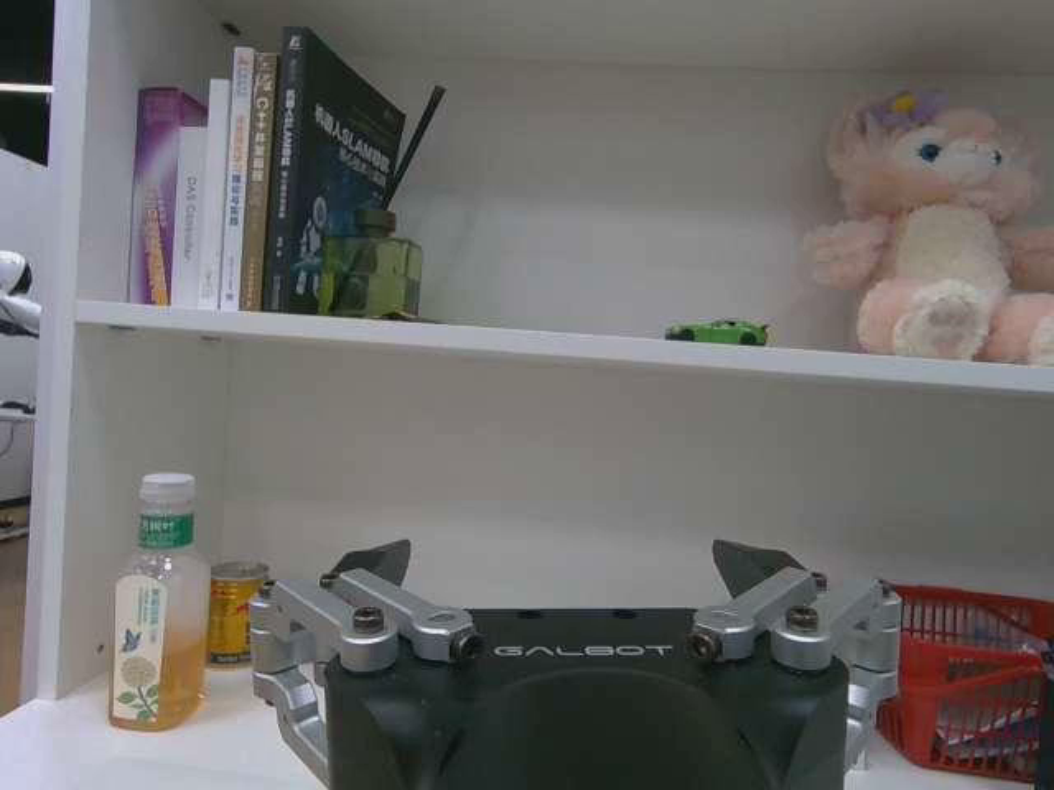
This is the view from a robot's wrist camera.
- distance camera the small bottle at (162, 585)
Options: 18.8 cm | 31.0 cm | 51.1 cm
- 51.1 cm
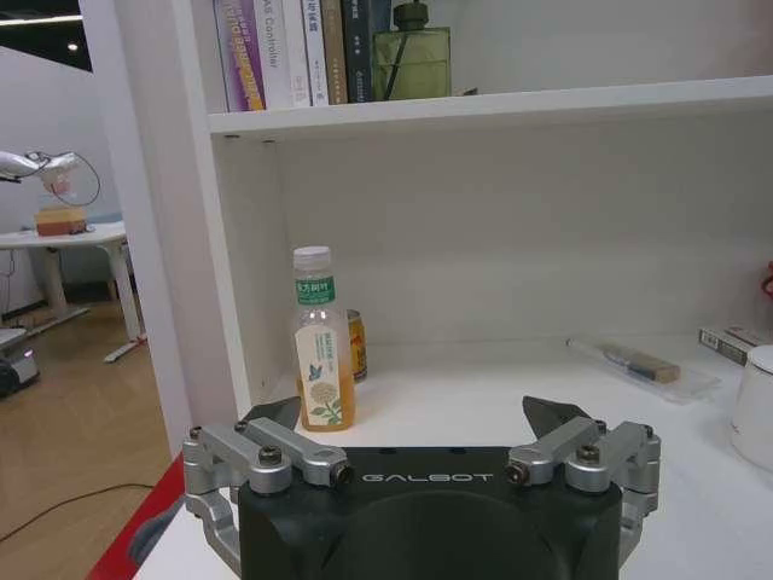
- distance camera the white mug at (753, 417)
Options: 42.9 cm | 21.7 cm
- 42.9 cm
